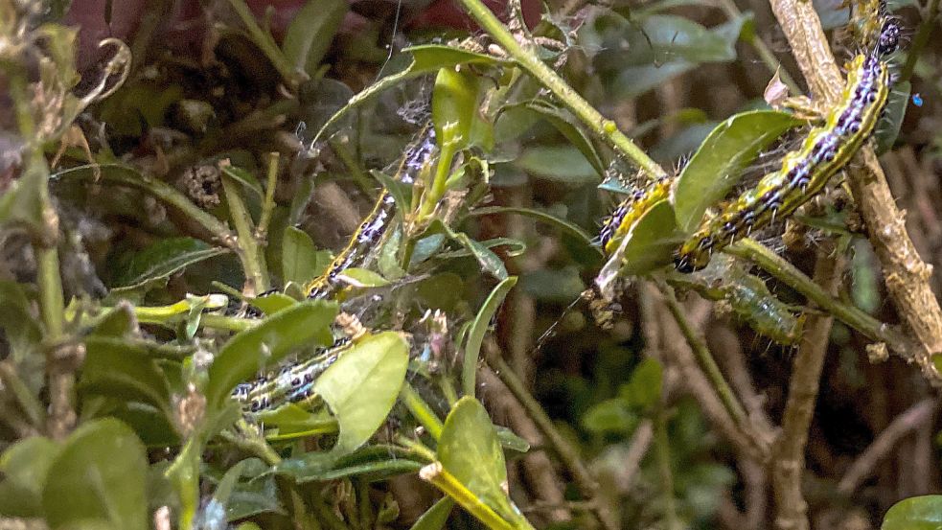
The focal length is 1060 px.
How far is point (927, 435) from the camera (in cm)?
18.8
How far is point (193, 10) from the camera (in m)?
0.149
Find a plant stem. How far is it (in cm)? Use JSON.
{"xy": [546, 426], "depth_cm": 15.5}
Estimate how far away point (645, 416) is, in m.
0.169
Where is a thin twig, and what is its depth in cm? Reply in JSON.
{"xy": [819, 295], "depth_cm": 11.9}
